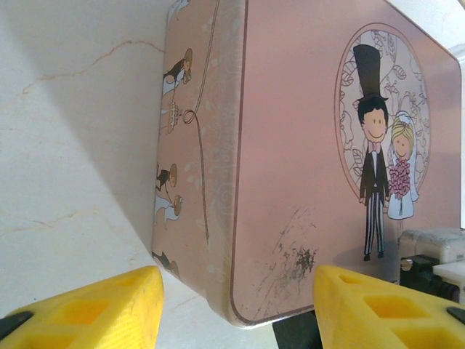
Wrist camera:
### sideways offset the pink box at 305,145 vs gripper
3.1 centimeters right

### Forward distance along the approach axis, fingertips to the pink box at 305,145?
5.6 centimeters

